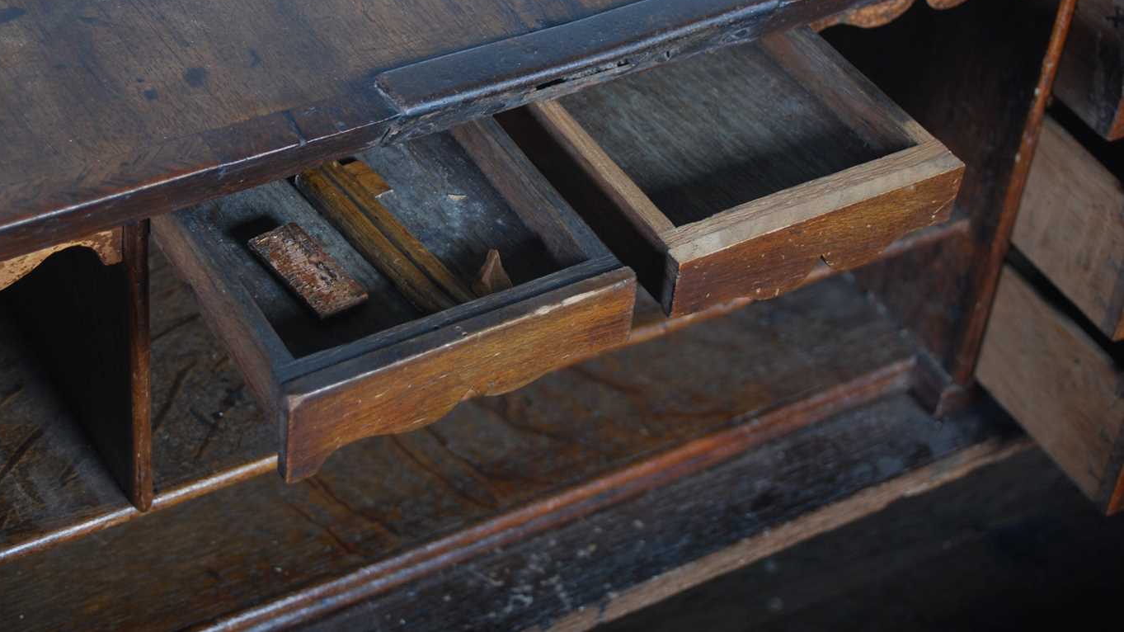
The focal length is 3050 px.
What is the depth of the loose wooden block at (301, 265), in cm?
139.5
